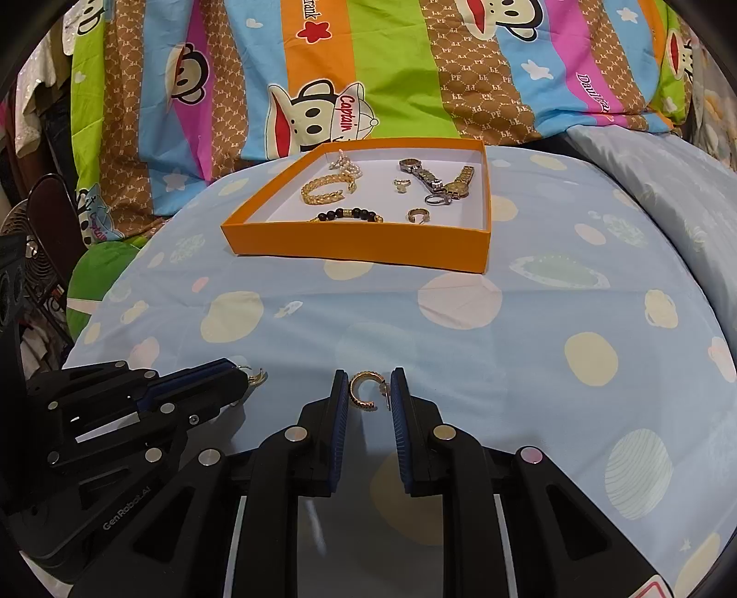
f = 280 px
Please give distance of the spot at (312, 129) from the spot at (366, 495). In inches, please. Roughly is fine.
20 inches
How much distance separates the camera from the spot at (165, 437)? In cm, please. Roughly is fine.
8 centimetres
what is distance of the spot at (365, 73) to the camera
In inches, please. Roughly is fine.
15 inches
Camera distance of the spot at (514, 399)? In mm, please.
115 millimetres
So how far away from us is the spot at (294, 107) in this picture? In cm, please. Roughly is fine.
41 centimetres
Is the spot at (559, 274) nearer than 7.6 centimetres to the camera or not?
no
